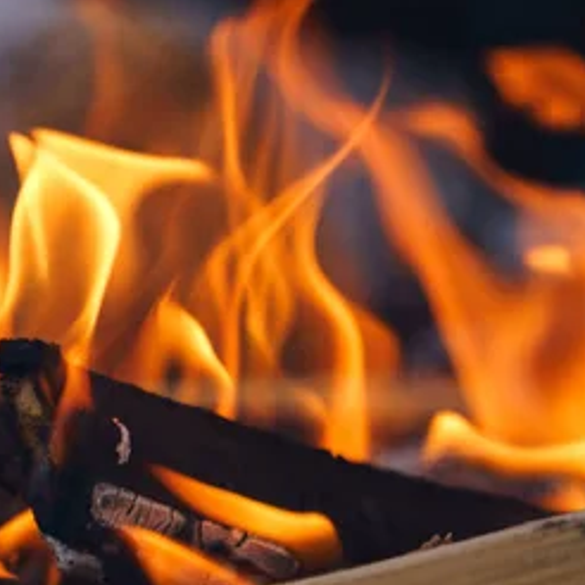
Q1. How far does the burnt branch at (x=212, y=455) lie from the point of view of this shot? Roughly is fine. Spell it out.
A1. Three feet.

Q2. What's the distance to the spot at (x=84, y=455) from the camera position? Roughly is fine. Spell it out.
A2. Three feet.

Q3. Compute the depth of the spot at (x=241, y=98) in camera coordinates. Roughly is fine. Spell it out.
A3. Four feet.

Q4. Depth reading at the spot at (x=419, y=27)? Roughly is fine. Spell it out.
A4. Four feet.

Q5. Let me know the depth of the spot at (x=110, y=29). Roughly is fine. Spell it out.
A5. Four feet.

